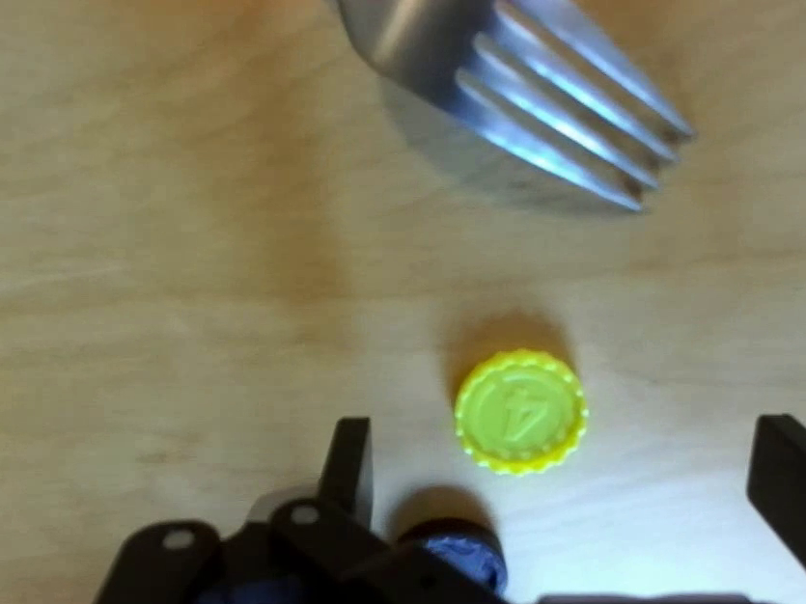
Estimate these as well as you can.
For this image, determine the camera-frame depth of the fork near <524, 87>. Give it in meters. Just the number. 0.130
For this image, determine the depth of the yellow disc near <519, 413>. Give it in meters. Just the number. 0.168
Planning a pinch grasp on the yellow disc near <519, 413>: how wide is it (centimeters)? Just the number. 3.2
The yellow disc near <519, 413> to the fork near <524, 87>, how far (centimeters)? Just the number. 7.4
